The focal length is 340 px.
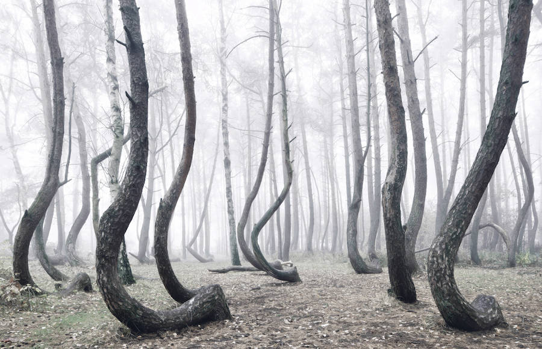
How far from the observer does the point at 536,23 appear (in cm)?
1686

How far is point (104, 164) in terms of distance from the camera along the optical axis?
39.8ft

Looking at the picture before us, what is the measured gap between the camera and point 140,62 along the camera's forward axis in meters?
4.72

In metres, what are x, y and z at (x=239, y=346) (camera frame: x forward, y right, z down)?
(4.02, -0.37, 2.02)

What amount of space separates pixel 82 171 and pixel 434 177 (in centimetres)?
6026

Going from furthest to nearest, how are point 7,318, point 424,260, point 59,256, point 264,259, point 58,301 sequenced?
1. point 59,256
2. point 424,260
3. point 264,259
4. point 58,301
5. point 7,318

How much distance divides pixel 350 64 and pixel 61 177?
24554mm

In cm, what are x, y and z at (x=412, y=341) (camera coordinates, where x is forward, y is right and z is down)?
(395, 162, 192)

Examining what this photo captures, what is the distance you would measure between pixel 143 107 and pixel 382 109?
82.0 feet

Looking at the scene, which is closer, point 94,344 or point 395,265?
point 94,344

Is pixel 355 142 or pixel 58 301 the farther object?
pixel 355 142

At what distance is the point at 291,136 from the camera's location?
78.0 ft

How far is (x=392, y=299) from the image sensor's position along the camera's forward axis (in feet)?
18.5

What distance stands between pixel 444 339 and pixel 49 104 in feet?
47.1

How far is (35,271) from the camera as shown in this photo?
10633 mm

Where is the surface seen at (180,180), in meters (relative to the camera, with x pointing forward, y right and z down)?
(6.02, -1.58, 0.11)

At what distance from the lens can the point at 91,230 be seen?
123ft

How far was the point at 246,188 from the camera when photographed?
2503 centimetres

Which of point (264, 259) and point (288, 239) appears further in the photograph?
point (288, 239)

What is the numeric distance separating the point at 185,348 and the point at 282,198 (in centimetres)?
484

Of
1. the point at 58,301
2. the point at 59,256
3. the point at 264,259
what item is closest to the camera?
the point at 58,301

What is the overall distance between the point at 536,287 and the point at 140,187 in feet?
25.1

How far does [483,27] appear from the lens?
545 inches
